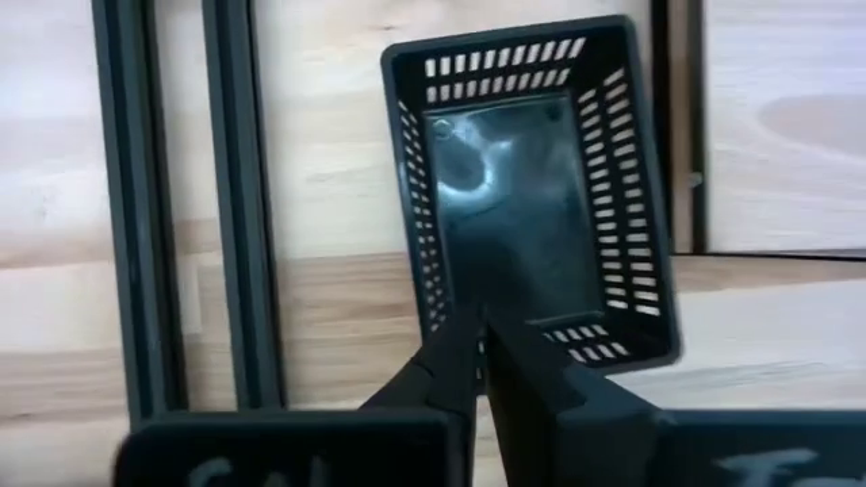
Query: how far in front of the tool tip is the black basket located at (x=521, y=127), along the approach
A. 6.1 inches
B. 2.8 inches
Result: A
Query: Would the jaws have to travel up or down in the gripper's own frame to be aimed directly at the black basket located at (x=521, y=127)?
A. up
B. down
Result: A
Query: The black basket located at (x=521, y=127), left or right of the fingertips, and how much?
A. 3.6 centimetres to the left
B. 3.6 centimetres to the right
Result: B
